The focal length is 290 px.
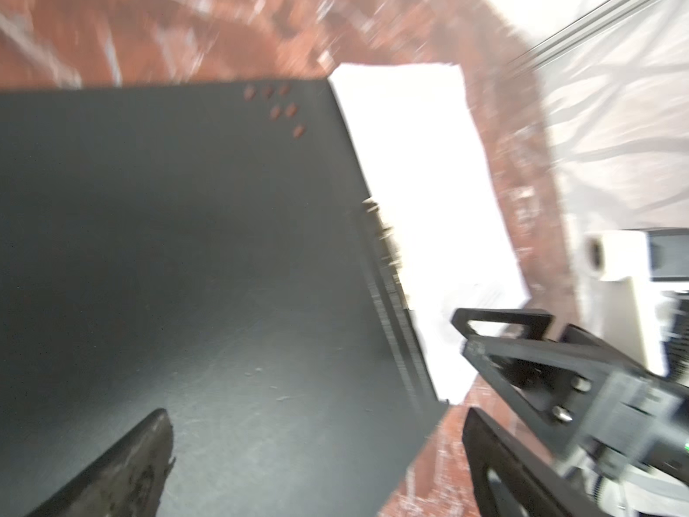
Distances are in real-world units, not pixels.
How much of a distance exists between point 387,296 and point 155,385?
182 mm

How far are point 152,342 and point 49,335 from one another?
0.041 metres

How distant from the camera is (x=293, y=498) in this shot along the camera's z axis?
18.1 centimetres

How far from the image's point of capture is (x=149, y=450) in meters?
0.078

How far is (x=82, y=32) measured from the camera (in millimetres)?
140

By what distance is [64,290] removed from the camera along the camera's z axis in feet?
0.400

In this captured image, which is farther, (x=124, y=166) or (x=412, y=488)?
(x=412, y=488)

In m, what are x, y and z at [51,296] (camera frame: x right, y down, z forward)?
(-0.130, 0.016, 0.119)

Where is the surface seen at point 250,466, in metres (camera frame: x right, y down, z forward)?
(-0.055, 0.112, 0.166)

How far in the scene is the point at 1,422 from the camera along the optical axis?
0.104m

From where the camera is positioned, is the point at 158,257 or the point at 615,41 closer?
the point at 158,257

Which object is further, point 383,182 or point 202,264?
point 383,182

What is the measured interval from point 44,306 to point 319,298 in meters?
0.149

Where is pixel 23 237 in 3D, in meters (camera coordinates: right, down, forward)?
(-0.140, -0.009, 0.115)

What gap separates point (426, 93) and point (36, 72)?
0.353 metres

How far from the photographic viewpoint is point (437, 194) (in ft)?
1.122

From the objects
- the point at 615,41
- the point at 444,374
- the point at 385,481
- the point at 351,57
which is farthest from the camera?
the point at 615,41

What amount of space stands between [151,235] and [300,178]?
0.108 m

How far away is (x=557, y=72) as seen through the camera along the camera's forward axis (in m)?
0.706

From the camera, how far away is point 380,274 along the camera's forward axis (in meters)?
0.260

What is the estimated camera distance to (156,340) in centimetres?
14.3

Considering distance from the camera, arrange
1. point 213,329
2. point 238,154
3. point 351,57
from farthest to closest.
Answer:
1. point 351,57
2. point 238,154
3. point 213,329

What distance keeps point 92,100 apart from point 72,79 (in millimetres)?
12
